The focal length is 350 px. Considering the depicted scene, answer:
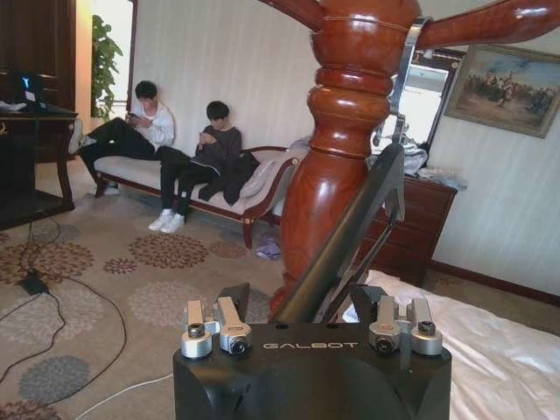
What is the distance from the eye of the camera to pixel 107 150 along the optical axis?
3219 mm

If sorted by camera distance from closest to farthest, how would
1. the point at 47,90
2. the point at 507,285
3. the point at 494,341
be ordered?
the point at 494,341 → the point at 507,285 → the point at 47,90

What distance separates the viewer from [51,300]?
6.087 feet

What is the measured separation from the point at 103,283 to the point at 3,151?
3.855 feet

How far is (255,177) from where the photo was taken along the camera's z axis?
2903 mm

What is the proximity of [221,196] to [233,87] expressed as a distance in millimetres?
1207

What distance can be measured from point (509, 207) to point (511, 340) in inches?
87.11

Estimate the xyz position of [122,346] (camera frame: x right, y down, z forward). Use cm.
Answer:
(-77.0, 64.0, 166.2)

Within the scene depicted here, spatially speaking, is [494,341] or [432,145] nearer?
[494,341]

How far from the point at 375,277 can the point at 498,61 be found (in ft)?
7.876

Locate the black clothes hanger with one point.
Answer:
[346,241]

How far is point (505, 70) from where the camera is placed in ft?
9.110

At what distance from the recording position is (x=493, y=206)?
307.9cm

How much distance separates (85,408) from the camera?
4.386 feet

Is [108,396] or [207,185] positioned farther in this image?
[207,185]

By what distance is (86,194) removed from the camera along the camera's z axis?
3.316 m

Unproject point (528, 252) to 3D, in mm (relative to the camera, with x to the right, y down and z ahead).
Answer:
(2238, 340, 3106)

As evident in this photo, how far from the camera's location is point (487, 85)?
2835 mm
